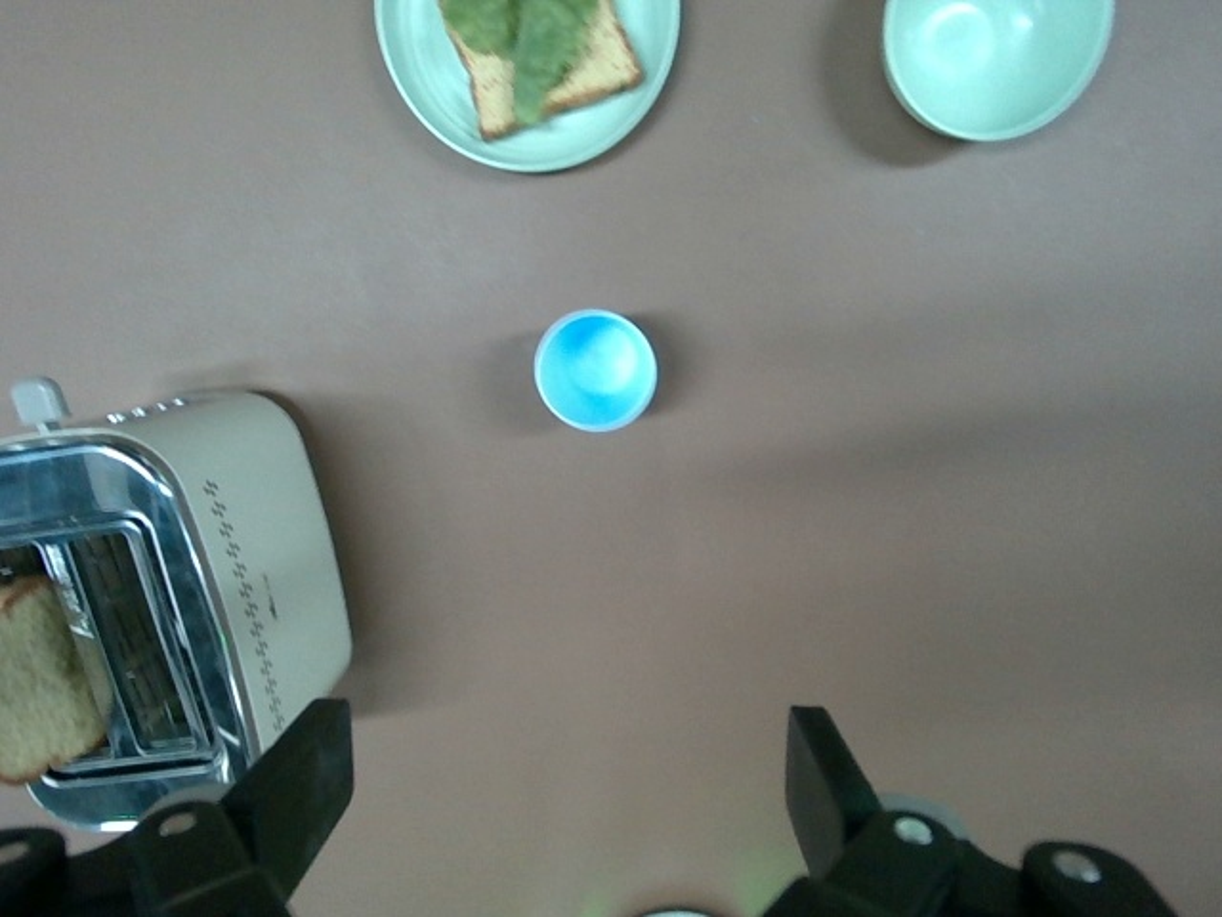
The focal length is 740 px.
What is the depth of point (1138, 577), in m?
0.584
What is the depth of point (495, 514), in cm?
58.6
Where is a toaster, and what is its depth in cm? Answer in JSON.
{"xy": [172, 516], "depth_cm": 40.9}
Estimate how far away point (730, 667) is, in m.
0.611
